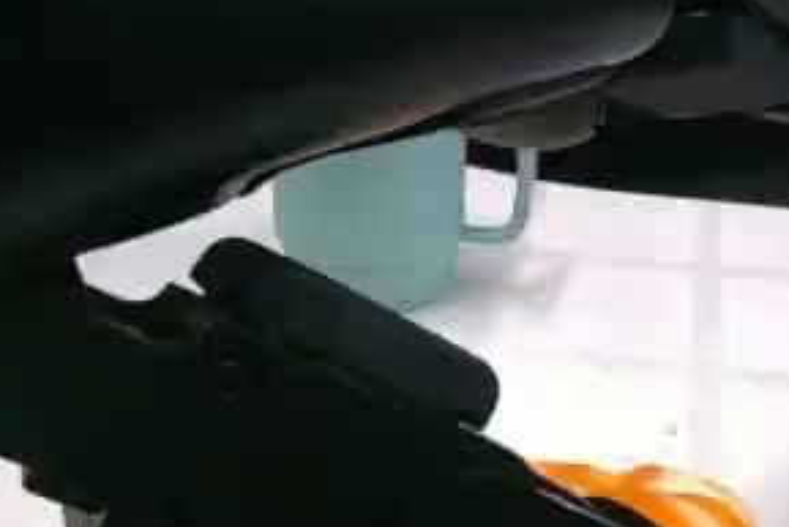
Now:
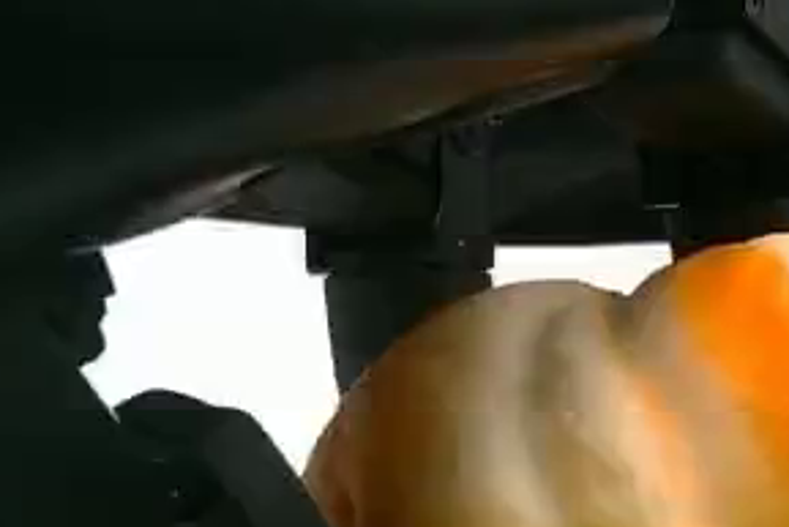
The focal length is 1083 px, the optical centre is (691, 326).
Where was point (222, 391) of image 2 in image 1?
[767, 324]
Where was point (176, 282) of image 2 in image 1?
[699, 249]
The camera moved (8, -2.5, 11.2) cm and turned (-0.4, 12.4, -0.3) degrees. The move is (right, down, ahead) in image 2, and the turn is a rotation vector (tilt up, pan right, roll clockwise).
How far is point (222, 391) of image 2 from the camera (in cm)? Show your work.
Match in image 1: (767, 324)
Lens distortion: small
Corrected for the turn = (767, 324) rotated by (0.4, -12.4, 0.3) degrees = (531, 316)
Disparity in x = 531 - 222 = 309 px
Pixels from centre = 531 - 691 = -160 px
Depth = (focal length × move right - pixels from centre × move ahead) / disparity = (1083 × 8 - (-160) × 11.2) / 309 = (8664 - (-1792)) / 309 = 10456 / 309 = 33.8 cm
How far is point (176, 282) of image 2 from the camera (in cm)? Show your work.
Match in image 1: (699, 249)
Lens distortion: small
Corrected for the turn = (699, 249) rotated by (0.4, -12.4, 0.3) degrees = (462, 239)
Disparity in x = 462 - 176 = 286 px
Pixels from centre = 462 - 691 = -229 px
Depth = (focal length × move right - pixels from centre × move ahead) / disparity = (1083 × 8 - (-229) × 11.2) / 286 = (8664 - (-2564.8)) / 286 = 11228.8 / 286 = 39.3 cm
